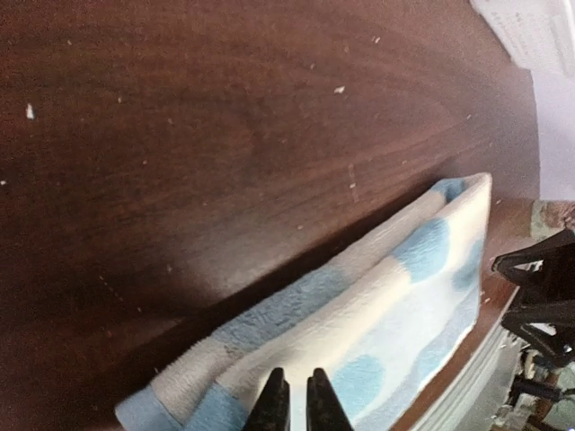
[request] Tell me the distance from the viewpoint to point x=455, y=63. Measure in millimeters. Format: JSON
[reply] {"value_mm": 200}
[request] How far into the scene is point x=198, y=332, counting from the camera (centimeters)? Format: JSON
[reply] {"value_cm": 10.1}
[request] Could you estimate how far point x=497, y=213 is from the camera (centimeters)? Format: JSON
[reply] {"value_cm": 29.0}
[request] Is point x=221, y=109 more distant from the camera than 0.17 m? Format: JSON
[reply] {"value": false}
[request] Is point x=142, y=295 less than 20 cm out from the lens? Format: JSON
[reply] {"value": true}
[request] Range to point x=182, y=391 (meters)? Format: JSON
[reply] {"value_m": 0.084}
